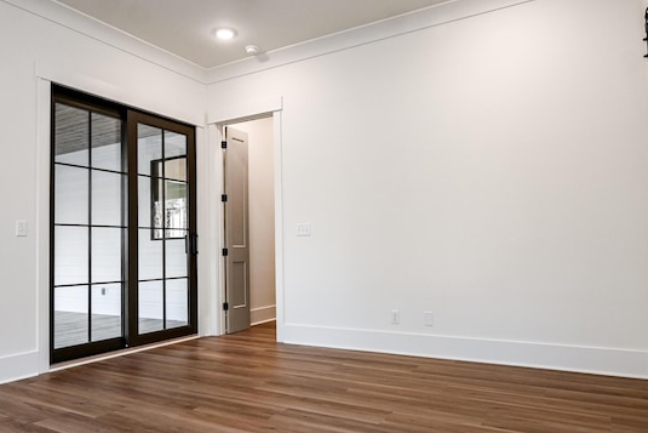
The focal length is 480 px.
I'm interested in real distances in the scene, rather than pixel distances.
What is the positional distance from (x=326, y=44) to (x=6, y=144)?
2.85 meters

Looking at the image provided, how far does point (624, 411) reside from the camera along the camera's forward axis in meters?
2.64

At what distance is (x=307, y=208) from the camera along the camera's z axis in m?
4.70

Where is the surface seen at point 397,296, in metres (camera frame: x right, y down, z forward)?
(0.64, 0.69, 4.19)

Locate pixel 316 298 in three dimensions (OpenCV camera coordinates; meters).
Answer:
(-0.07, 0.79, 4.60)

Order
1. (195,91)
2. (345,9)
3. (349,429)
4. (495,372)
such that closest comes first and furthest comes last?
1. (349,429)
2. (495,372)
3. (345,9)
4. (195,91)

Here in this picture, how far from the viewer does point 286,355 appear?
413cm

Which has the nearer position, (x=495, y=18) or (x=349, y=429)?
(x=349, y=429)

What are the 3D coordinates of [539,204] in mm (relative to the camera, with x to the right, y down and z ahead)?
(1607, -88, 3683)

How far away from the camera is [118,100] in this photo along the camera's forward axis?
4.33 m

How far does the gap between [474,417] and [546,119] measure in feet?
7.50

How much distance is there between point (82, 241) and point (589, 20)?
14.1 feet

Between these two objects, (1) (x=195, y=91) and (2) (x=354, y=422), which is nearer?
(2) (x=354, y=422)

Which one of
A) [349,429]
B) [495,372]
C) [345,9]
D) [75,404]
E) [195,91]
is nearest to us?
[349,429]

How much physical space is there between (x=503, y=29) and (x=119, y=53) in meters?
3.32

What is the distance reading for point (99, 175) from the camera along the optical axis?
4229 mm

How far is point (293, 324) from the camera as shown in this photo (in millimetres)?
4704

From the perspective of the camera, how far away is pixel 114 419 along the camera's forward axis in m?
2.57

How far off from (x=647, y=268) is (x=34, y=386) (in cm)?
425

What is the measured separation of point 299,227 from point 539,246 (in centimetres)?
214

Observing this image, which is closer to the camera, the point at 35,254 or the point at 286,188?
the point at 35,254

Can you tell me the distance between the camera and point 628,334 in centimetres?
337

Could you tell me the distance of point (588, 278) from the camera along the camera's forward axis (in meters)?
3.51
